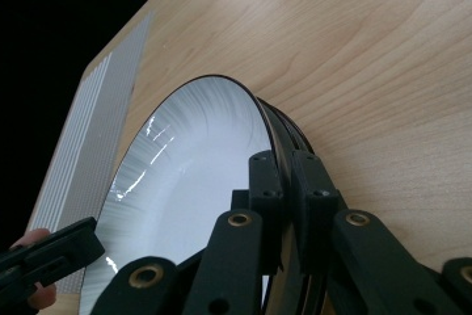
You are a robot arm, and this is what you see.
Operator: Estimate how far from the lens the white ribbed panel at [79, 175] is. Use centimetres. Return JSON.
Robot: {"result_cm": 43.6}
